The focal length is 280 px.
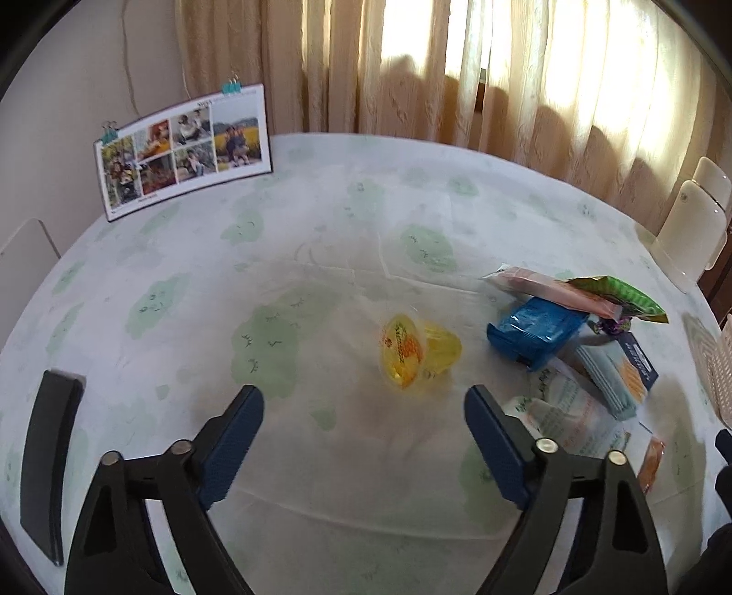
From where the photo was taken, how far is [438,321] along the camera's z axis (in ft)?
0.633

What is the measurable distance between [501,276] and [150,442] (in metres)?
0.281

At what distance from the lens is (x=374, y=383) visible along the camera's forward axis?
161 millimetres

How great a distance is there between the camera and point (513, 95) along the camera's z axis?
1.750 ft

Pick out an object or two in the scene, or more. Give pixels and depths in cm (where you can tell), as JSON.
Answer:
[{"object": "yellow jelly cup", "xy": [414, 354], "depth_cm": 13.8}, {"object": "blue packet", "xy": [533, 331], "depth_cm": 15.4}, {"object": "pink packet", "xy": [545, 289], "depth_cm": 17.8}, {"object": "photo card", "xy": [183, 151], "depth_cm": 29.7}, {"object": "green bag", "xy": [627, 300]}, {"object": "cracker box", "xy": [632, 371]}]

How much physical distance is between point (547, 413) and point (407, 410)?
81 millimetres

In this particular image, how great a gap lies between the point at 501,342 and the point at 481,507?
0.101 meters

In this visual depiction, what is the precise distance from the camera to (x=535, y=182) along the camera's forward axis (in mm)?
358

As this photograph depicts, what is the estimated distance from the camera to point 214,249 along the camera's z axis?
0.789 ft

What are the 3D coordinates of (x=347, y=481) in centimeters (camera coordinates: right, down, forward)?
(-0.9, 8.5, 12.3)

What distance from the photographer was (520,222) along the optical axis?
0.297 m

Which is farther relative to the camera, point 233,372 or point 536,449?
point 233,372

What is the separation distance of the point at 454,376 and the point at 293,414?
9.8 cm

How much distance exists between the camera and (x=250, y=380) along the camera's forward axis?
6.19 inches

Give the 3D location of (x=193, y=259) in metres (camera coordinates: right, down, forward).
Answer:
(-0.163, -0.049, 0.231)

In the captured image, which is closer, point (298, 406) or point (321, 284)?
point (298, 406)

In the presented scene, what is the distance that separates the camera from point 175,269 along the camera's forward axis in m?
0.221

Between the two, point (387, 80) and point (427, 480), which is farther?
point (387, 80)
